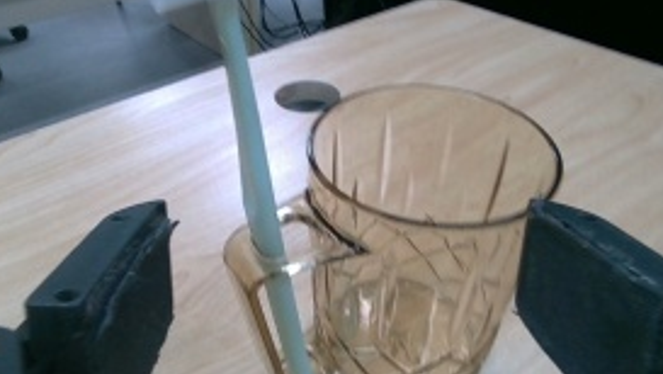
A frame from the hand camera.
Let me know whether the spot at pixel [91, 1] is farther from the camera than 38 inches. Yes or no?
yes
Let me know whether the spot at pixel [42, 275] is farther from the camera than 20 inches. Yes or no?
no
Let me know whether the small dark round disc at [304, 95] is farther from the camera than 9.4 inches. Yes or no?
yes
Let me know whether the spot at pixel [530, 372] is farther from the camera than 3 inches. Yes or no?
yes
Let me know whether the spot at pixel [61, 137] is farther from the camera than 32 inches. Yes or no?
no
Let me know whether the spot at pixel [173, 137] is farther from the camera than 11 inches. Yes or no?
yes
